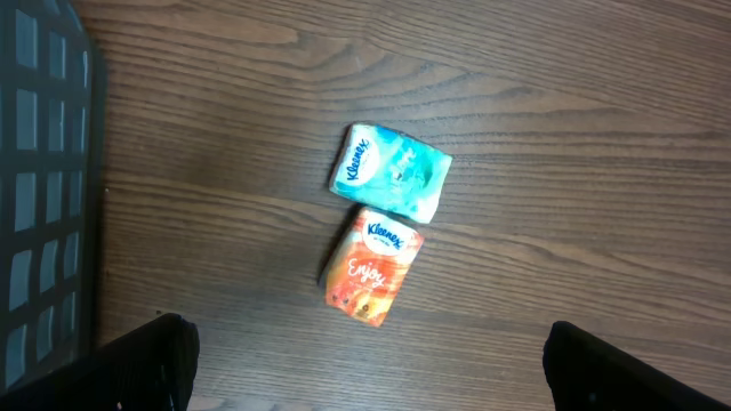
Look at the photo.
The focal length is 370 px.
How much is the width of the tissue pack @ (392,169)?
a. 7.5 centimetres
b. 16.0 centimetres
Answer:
a
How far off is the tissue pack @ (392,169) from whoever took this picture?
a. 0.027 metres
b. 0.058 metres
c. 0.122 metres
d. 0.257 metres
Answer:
d
